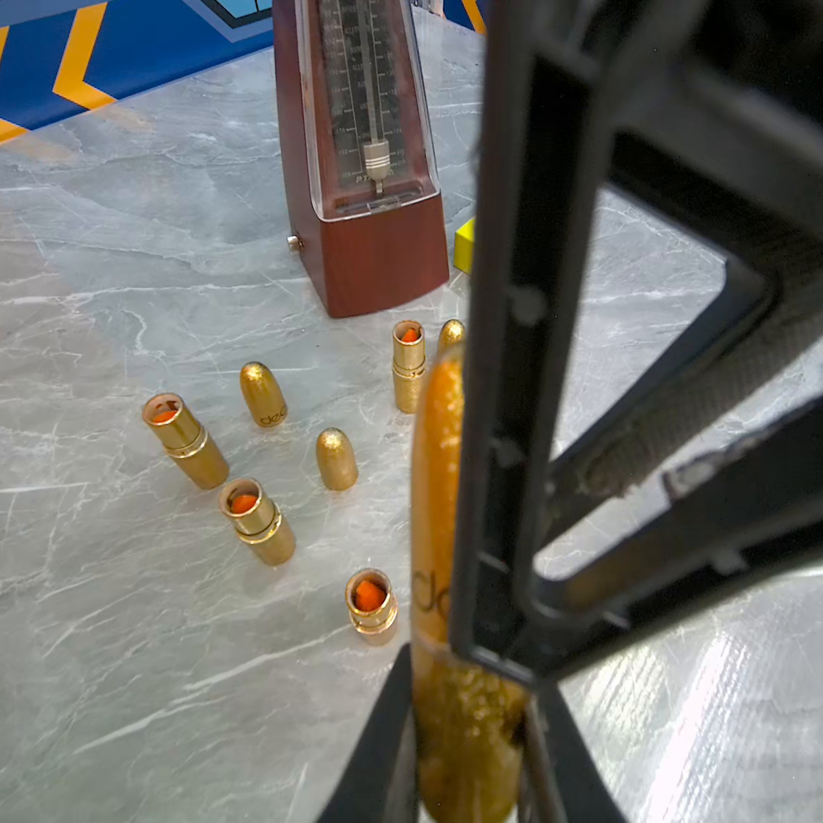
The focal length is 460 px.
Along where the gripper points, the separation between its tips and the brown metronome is 226 mm.
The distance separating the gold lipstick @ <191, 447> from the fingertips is 181 mm.
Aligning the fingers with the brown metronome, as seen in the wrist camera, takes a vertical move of 101 mm up.
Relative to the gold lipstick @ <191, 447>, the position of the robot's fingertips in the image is lower.
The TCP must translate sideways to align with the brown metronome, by 63 mm to the left.
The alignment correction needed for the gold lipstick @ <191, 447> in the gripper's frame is 131 mm to the left and 27 mm down.
